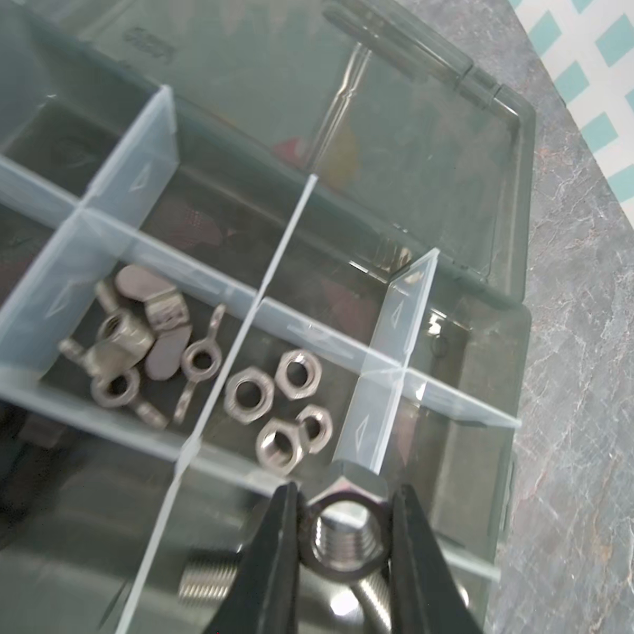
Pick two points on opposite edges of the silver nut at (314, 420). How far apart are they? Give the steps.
Physical size: about 2.2 cm
Endpoints: (309, 405), (324, 447)
Size in the image = sqrt((324 - 309)^2 + (447 - 405)^2) = 45 px
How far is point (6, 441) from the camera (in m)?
0.149
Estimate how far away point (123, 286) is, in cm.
17.1
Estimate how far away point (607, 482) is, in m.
0.266
